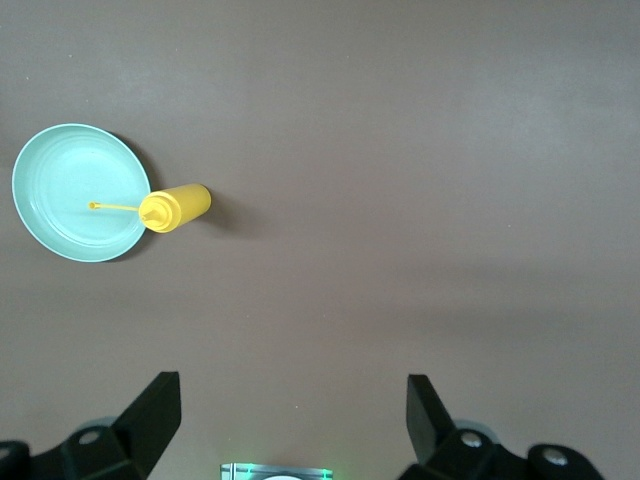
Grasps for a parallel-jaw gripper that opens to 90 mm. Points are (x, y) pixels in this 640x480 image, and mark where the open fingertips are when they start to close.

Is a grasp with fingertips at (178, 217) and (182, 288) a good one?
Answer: No

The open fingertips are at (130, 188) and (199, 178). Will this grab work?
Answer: No

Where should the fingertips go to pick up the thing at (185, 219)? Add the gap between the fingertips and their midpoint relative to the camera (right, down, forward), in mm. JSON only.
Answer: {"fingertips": [[156, 182], [178, 236]], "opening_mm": 67, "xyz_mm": [-182, -37, 453]}

